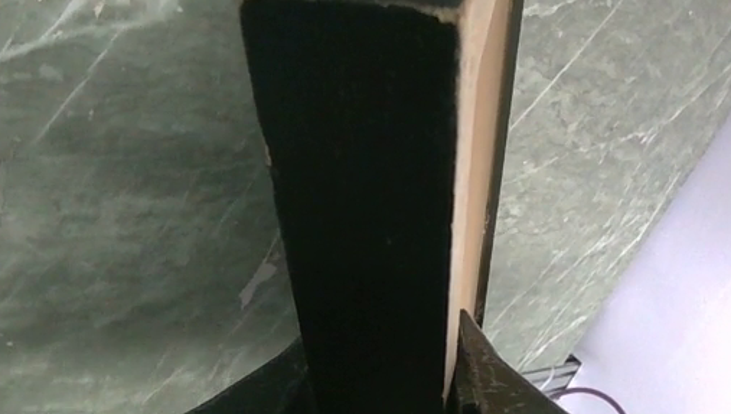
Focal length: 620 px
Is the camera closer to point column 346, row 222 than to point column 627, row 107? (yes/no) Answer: Yes.
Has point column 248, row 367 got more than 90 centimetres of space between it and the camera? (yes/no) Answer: No.
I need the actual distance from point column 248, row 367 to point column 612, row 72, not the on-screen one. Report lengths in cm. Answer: 37.8 centimetres.
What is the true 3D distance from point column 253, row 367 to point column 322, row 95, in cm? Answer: 39.4 centimetres.
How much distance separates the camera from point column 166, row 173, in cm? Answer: 31.4 centimetres.
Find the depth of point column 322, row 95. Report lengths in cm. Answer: 6.4 centimetres.
